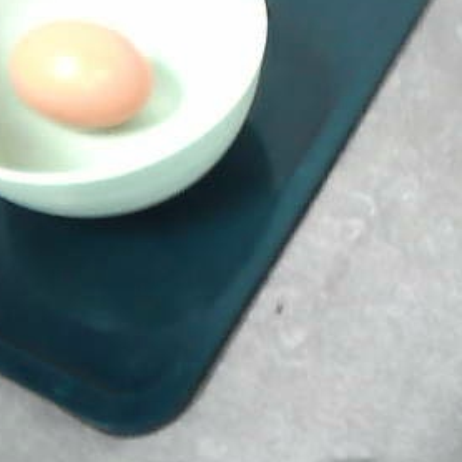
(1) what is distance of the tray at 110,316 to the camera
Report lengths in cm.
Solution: 28.6 centimeters.
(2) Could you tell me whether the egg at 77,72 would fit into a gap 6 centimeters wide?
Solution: yep
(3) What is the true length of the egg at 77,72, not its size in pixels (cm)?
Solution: It measures roughly 5.5 centimeters.
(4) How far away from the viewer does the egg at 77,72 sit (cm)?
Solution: The camera is 28.5 centimeters from the egg at 77,72.
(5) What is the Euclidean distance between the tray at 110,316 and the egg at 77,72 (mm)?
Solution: Straight line: 93 millimeters.
